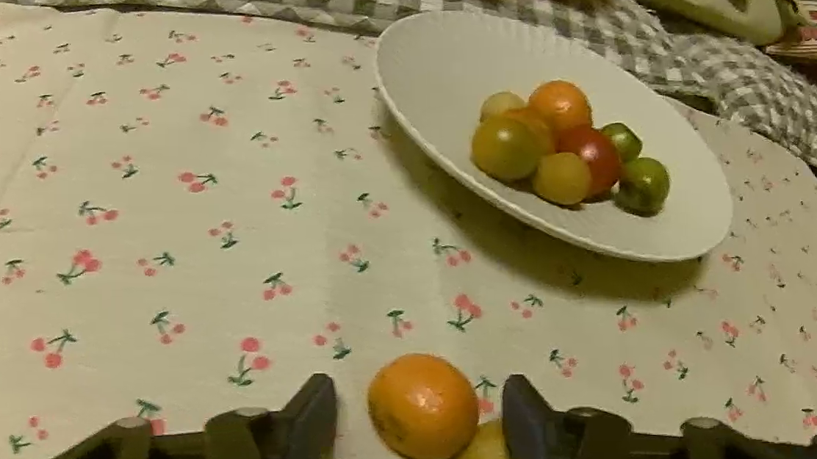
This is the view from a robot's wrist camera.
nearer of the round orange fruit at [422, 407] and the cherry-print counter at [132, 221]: round orange fruit
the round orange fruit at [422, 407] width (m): 0.035
